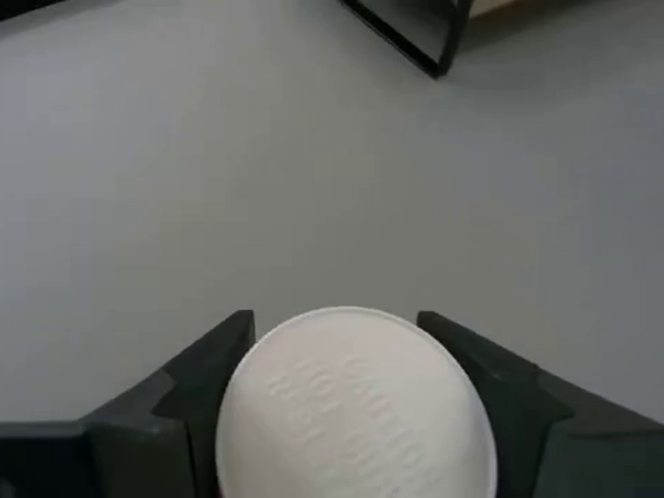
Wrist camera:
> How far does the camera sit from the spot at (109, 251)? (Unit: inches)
8.2 inches
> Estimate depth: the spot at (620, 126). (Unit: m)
0.322 meters
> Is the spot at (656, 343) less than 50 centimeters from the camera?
yes
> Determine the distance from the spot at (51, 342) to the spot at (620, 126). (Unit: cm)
36.8 centimeters
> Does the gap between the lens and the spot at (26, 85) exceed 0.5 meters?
no
